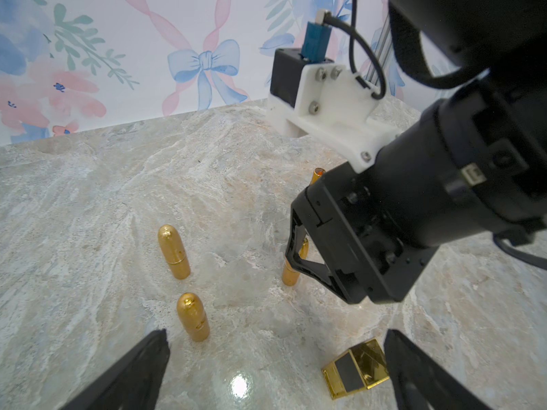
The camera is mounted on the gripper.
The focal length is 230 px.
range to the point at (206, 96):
50 centimetres
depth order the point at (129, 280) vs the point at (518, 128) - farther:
the point at (129, 280)
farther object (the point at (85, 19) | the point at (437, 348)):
the point at (85, 19)
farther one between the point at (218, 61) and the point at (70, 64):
the point at (218, 61)
